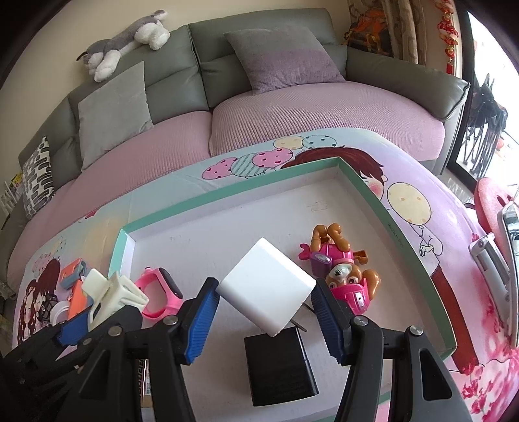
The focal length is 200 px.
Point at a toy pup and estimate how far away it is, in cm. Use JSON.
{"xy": [332, 258], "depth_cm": 14.4}
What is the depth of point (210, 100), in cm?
74.2
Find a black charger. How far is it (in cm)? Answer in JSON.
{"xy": [280, 371], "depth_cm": 10.3}
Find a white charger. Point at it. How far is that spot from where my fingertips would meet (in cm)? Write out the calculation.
Where the fingertips would meet: pixel (264, 284), depth: about 12.9 cm
White charger: pixel (265, 286), depth: about 10.2 cm
Forward = object depth - fingertip depth = 10.2 - 12.9 = -2.7 cm
Right of the fingertips: about 0.0 cm
Down from the fingertips: about -0.6 cm
Straight-line distance = sqrt(forward^2 + right^2 + down^2) = sqrt((-2.7)^2 + 0.0^2 + (-0.6)^2) = 2.8 cm
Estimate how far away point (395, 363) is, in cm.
5.8
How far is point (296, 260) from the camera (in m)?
0.177
